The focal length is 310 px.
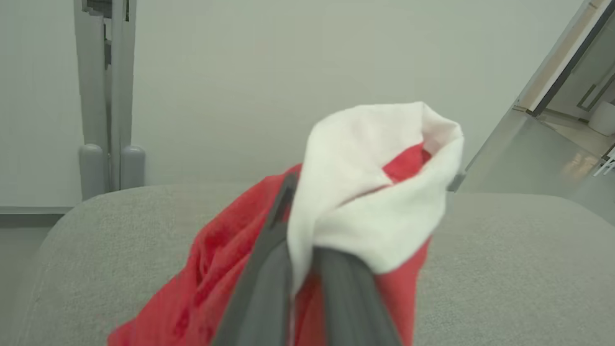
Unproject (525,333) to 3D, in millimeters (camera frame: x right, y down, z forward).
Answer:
(247, 183, 355)

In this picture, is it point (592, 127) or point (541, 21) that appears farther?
point (592, 127)

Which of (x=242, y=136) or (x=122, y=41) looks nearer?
(x=122, y=41)

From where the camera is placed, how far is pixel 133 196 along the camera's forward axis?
350 millimetres

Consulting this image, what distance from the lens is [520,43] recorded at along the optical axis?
29.89 inches

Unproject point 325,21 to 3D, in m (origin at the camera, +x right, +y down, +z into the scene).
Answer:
(0.034, -0.283, 0.555)

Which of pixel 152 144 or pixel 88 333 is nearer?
pixel 88 333

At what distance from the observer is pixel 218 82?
0.558 m

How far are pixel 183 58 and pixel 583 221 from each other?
895 millimetres

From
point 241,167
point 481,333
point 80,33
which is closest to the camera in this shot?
point 481,333

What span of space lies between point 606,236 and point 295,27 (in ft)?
2.565

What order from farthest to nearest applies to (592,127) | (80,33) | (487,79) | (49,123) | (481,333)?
(592,127), (487,79), (49,123), (80,33), (481,333)

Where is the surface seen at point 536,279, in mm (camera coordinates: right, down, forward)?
(325, 152, 444)

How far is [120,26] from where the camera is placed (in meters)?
0.450

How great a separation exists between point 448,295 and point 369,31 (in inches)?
19.15

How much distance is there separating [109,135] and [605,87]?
17.334 feet

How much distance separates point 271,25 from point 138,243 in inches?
16.44

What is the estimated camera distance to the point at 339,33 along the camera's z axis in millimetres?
579

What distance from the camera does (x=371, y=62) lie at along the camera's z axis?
64.5 cm

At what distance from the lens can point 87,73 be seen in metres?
0.474

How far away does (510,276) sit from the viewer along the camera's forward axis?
1.412 ft

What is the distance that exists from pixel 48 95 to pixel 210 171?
324 mm

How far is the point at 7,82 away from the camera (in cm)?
43.6
